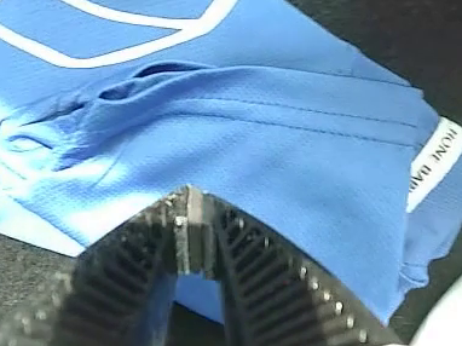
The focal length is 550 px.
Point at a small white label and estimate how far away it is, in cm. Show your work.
Location: (439, 163)
Opposite edges: (407, 204), (458, 125)
Size in pixels = √((458 - 407)² + (204 - 125)²) = 94 px
Physical size ≈ 3.2 cm
Depth = focal length · physical size / size in pixels = 550 · 3.2 / 94 = 18.7 cm
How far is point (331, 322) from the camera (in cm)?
9.0
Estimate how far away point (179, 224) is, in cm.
12.2
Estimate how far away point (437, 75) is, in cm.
20.5
